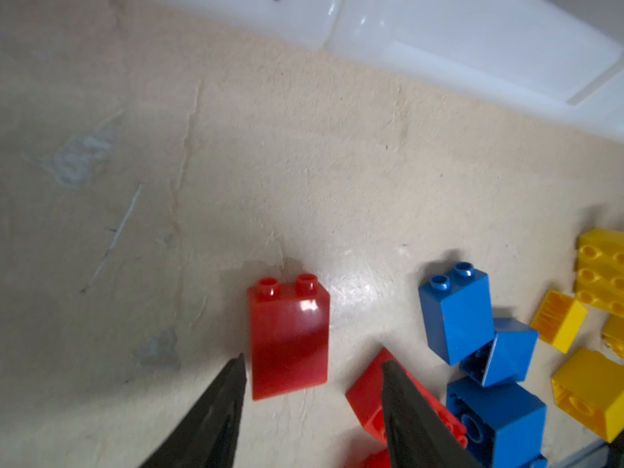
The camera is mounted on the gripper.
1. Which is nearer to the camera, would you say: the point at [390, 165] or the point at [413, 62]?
The point at [413, 62]
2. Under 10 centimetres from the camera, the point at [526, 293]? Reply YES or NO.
NO
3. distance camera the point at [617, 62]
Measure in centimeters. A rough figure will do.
9 centimetres
